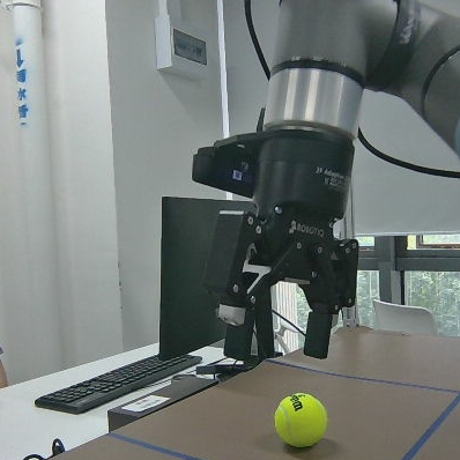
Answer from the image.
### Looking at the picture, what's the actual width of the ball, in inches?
roughly 2.7 inches

